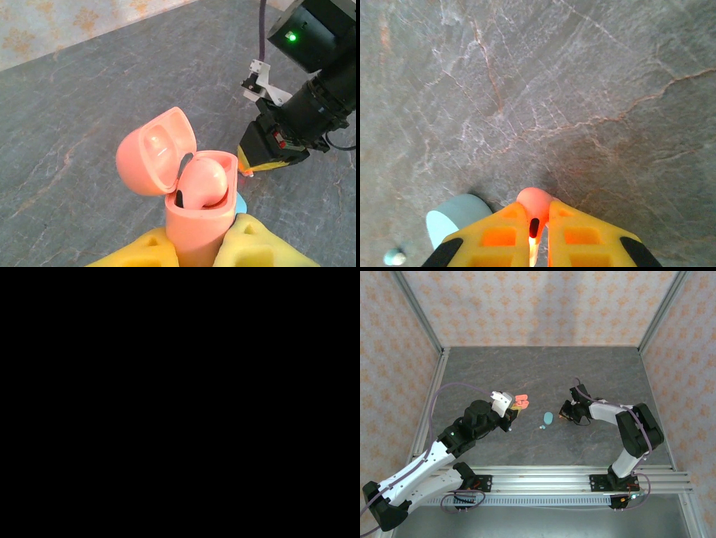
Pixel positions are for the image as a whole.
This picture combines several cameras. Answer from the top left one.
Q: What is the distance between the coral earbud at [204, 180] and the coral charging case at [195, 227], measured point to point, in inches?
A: 0.6 inches
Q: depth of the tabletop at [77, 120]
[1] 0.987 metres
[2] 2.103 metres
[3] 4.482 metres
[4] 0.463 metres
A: 4
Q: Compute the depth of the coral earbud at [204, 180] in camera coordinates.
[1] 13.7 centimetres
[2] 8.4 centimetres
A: 2
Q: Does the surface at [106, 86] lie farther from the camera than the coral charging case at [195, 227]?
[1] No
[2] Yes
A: 2
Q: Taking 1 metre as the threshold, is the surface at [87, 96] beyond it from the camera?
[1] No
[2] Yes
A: 1
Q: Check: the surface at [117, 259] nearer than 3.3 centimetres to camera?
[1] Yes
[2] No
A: 2
